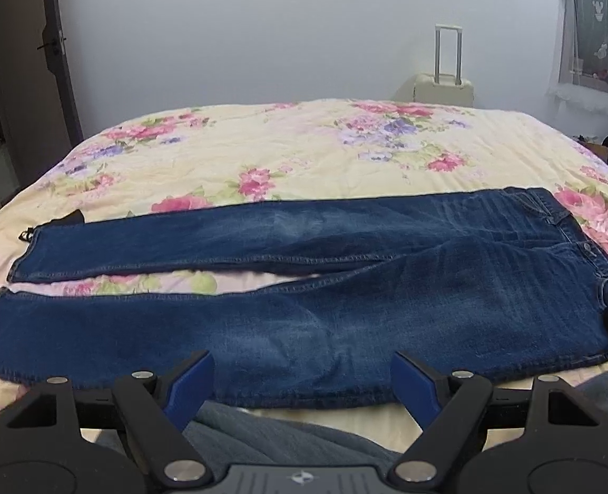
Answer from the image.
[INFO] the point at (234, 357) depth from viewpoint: 40.5 centimetres.
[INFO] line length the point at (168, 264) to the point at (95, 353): 18.3 centimetres.
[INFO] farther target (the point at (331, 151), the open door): The open door.
